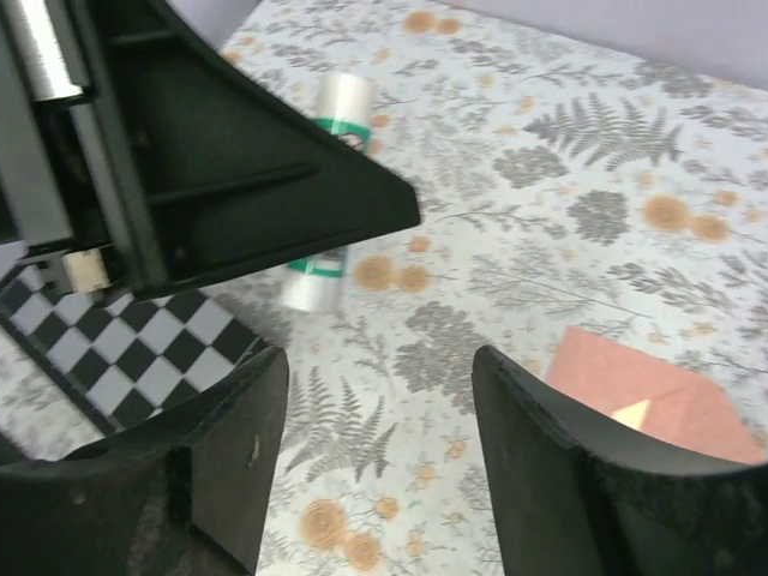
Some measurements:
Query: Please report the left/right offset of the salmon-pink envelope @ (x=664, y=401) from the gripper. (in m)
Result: right: 0.236 meters
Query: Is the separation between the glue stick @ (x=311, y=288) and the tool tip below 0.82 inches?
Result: no
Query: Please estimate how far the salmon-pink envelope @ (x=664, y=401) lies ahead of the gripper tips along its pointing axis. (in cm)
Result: roughly 12.5 centimeters
